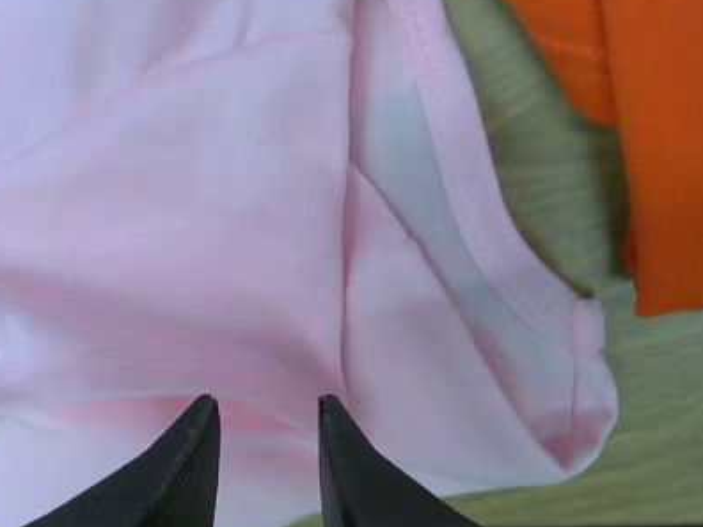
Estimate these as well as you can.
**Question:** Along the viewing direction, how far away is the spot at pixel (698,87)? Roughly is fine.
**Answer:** 15cm

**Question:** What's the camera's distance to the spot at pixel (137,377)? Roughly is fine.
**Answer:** 21cm

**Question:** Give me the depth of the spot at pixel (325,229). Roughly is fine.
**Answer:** 20cm

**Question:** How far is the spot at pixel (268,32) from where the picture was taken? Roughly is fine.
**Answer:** 20cm

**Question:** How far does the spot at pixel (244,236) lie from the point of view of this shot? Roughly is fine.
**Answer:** 21cm

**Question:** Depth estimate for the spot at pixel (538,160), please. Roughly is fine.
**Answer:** 19cm

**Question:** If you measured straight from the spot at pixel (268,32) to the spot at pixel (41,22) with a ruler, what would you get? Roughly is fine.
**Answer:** 7cm

